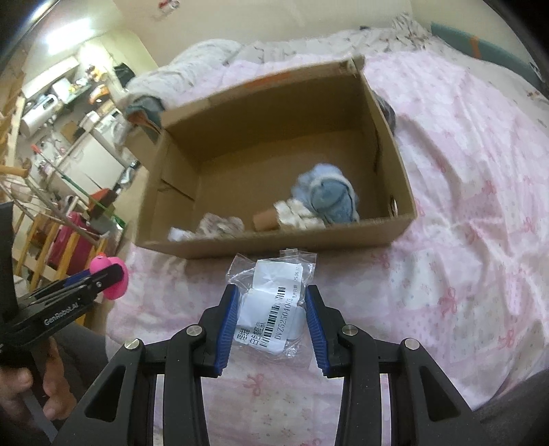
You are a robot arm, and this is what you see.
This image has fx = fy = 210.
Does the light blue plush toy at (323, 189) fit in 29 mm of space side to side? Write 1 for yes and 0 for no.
0
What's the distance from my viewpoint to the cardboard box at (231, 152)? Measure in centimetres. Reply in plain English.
The cardboard box at (231, 152) has a depth from the camera of 32.9 cm.
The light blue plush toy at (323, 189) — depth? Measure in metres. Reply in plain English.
The range from the camera to the light blue plush toy at (323, 189) is 0.188 m.
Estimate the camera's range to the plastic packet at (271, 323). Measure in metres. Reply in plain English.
From where the picture was taken, the plastic packet at (271, 323) is about 0.111 m away.
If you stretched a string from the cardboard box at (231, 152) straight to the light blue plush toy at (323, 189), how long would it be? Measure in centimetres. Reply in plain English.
Between the cardboard box at (231, 152) and the light blue plush toy at (323, 189), the distance is 20.7 cm.
